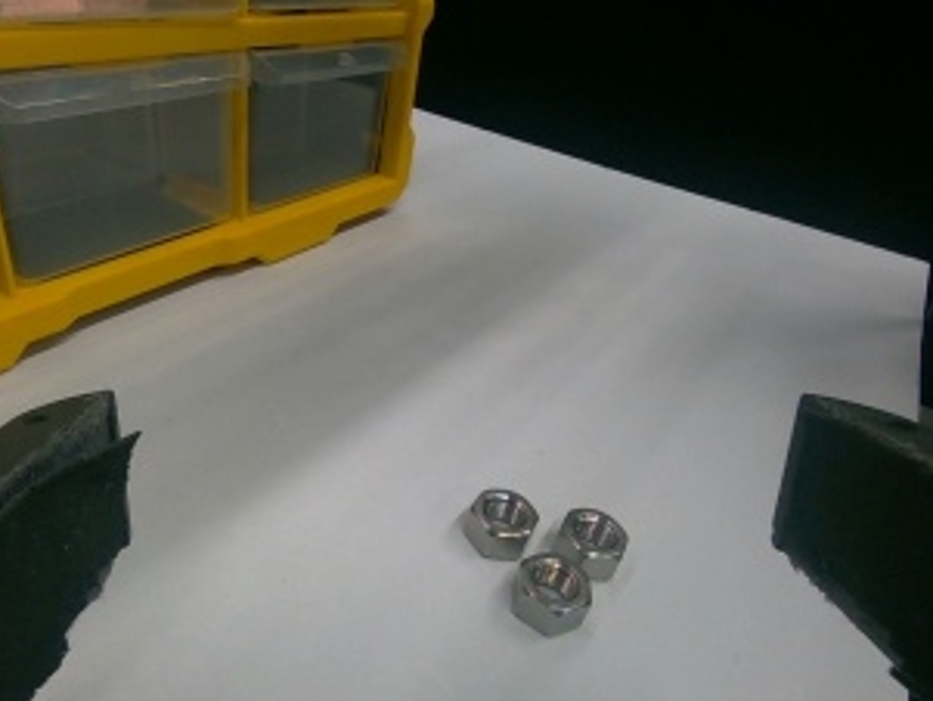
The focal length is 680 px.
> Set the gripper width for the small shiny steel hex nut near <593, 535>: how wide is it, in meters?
0.021
